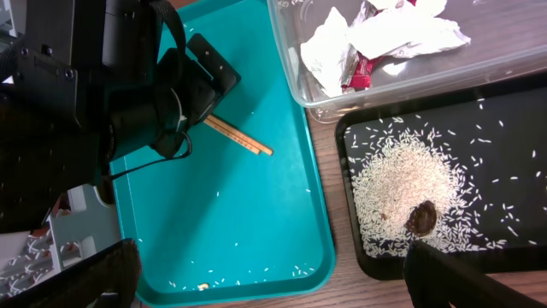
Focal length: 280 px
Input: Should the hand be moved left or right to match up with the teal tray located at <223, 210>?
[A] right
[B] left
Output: B
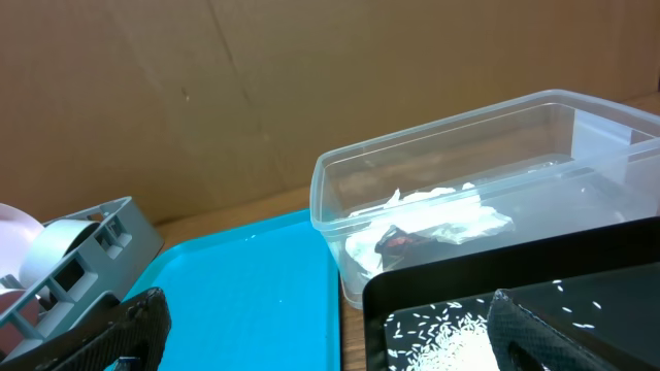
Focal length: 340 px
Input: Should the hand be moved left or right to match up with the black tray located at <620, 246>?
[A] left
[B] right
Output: B
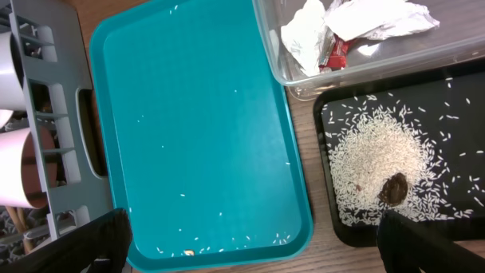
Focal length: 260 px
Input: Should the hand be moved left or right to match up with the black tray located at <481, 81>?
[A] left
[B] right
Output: B
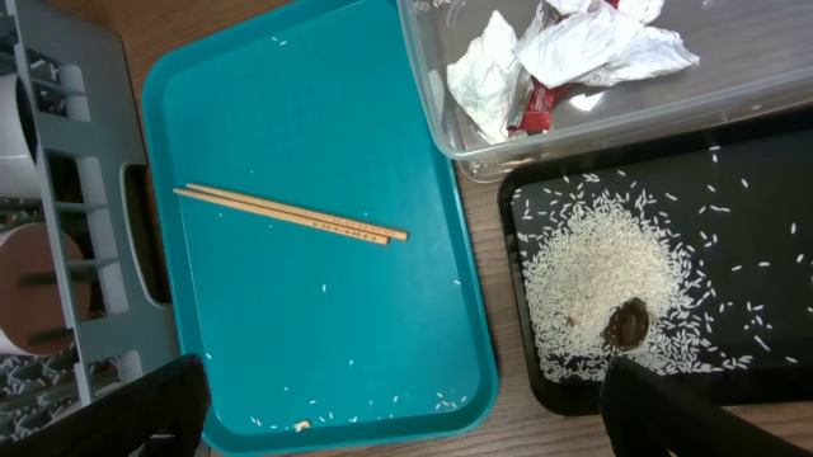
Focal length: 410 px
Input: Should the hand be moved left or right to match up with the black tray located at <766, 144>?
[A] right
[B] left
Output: A
